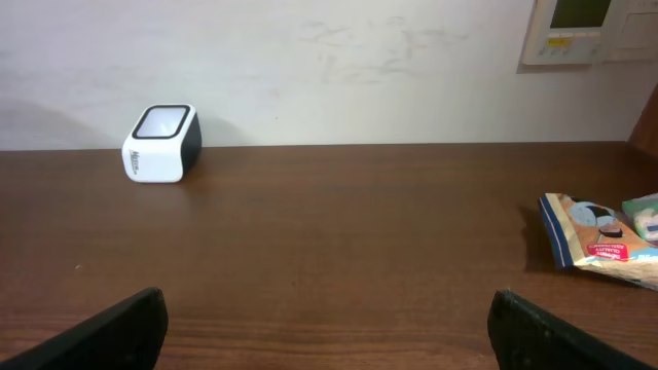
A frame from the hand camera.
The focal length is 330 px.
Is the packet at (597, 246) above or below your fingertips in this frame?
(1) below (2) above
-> (2)
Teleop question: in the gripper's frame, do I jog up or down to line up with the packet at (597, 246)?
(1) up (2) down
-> (2)
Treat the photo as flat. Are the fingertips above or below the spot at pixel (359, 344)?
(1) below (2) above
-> (2)
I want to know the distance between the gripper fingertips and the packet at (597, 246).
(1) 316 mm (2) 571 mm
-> (1)
